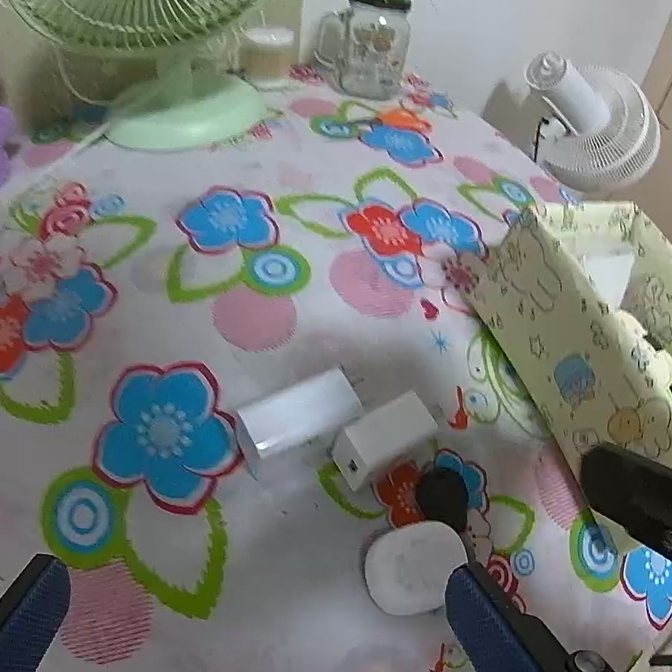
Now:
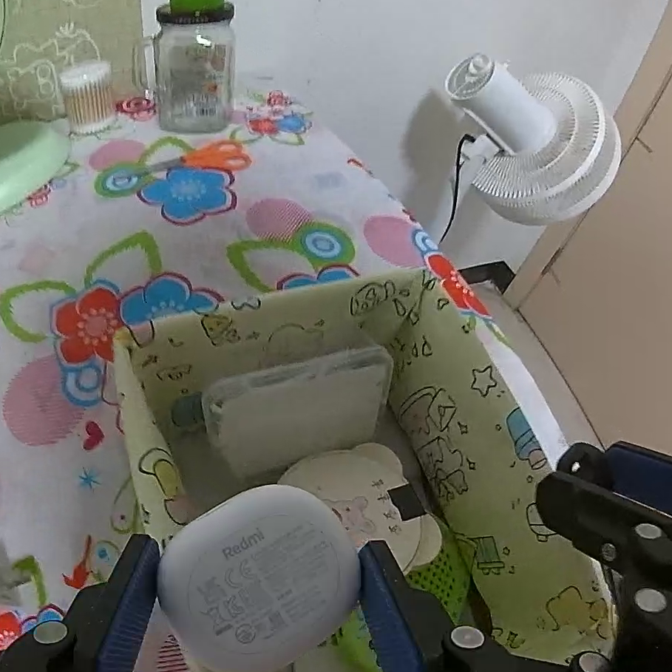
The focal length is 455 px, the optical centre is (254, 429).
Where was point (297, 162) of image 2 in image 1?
[463, 131]
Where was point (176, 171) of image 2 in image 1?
[377, 127]
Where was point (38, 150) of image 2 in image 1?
[240, 93]
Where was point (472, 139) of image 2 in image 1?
[547, 122]
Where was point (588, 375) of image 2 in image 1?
hidden
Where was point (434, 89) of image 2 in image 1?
[504, 80]
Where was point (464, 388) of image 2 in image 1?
[668, 271]
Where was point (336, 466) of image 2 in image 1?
hidden
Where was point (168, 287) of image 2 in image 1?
[430, 209]
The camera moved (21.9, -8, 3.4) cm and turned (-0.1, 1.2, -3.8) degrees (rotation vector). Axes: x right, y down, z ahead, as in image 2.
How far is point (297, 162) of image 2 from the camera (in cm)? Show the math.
In image 1: (463, 131)
Lens distortion: too large to triangulate
Depth ≈ 38.0 cm
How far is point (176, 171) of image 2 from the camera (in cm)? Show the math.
In image 1: (377, 127)
Lens distortion: too large to triangulate
Depth ≈ 36.8 cm
